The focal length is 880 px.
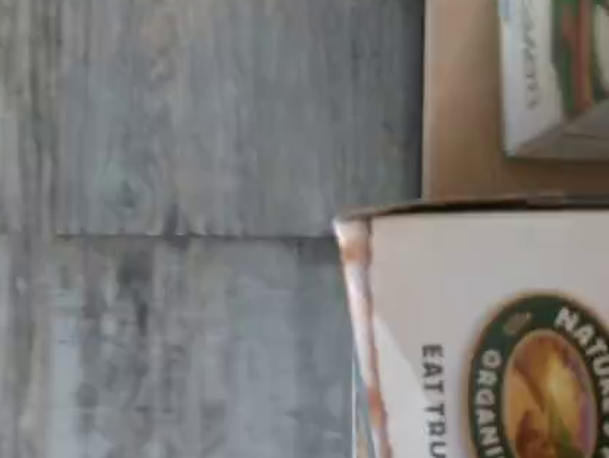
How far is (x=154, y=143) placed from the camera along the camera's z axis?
41.7cm

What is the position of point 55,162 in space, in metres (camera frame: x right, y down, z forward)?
(-0.114, -0.031, 0.417)

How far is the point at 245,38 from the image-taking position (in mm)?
421

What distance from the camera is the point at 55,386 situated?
409 mm

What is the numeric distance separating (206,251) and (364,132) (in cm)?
9.3

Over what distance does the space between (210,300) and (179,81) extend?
103mm

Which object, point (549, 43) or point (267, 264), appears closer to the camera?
point (549, 43)

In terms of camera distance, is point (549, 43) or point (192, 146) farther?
point (192, 146)

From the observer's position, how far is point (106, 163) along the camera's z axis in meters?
0.417

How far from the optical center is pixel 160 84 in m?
0.419

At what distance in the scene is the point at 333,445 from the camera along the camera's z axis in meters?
0.406

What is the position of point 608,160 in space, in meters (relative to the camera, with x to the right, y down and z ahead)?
(0.117, -0.026, 0.334)

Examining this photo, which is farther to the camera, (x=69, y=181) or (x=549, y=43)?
(x=69, y=181)

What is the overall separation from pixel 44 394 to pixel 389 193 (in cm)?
18.1

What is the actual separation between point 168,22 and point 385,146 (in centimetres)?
11.7

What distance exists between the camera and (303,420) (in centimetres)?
40.7

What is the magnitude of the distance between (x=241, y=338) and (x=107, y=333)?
0.197 feet

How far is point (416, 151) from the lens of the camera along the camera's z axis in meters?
0.416

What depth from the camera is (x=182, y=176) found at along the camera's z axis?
0.416m

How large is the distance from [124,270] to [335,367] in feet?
0.350

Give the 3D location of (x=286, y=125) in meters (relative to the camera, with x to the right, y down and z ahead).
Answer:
(-0.008, -0.049, 0.418)
